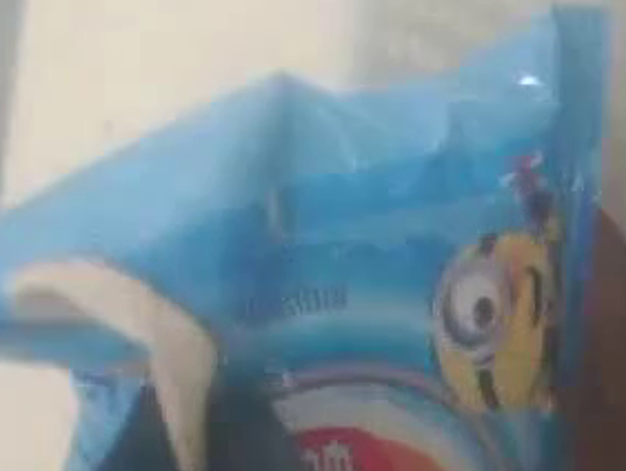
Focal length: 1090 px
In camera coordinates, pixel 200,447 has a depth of 101 mm.
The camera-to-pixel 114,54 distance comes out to 402 mm.
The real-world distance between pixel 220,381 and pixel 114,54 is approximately 300 mm.
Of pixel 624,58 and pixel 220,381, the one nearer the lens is pixel 220,381.
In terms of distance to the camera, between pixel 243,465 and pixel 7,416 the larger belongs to pixel 7,416.
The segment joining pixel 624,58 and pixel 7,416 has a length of 294 mm.
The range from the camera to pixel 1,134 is 457 mm.
